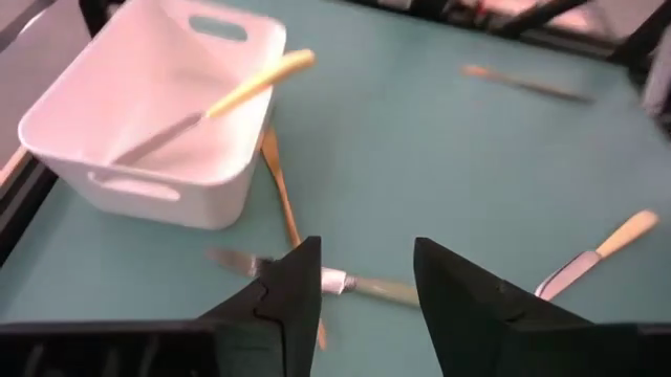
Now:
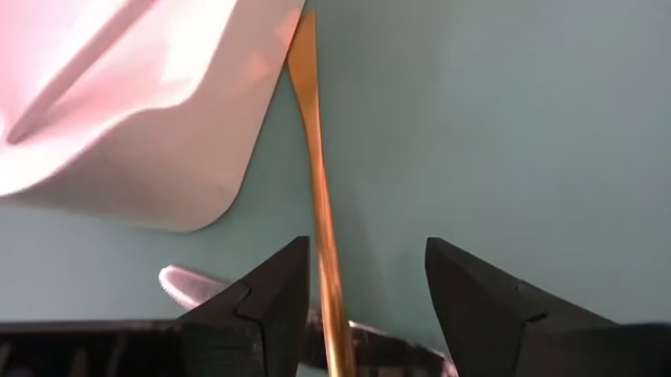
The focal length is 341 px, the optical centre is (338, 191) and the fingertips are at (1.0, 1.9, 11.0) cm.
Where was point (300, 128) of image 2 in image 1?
[271, 180]
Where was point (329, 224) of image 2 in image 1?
[295, 229]
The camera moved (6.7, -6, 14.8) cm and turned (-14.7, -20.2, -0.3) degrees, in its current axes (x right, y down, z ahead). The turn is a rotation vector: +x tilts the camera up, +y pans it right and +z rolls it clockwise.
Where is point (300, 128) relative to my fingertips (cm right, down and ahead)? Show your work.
Match in image 1: (271, 180)
Lens distortion: small
Without the rotation = (271, 180) rotated by (14.7, 20.2, 0.3) degrees = (393, 89)
Shift in x = 393 - 300 = 93 px
Pixels from centre = 393 - 338 = 55 px
Depth = (focal length * move right - pixels from centre * move ahead) / shift = (341 * 6.7 - 55 * 14.8) / 93 = (2284.7 - 814) / 93 = 1470.7 / 93 = 15.8 cm
Right of the camera = (x - centre x) * depth / focal length = (300 - 338) * 15.8 / 341 = -1.8 cm
Down from the camera = (y - centre y) * depth / focal length = (128 - 191) * 15.8 / 341 = -2.9 cm
From the fingertips = (right, down, depth) - fingertips = (-1.8, -2.9, 15.8) - (1.0, 1.9, 11.0) = (-2.8, -4.8, 4.8) cm
Between the fingers? no
